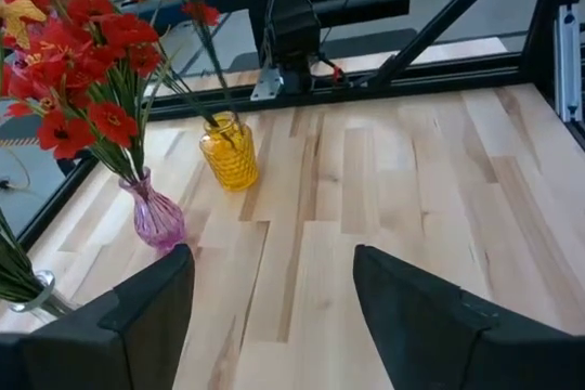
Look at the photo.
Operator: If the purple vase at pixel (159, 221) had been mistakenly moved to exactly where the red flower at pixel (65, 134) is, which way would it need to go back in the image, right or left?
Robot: right
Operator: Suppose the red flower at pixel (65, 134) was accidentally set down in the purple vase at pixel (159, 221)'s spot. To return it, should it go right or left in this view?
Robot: left
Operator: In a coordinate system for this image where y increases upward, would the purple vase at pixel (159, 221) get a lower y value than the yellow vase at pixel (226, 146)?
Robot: yes
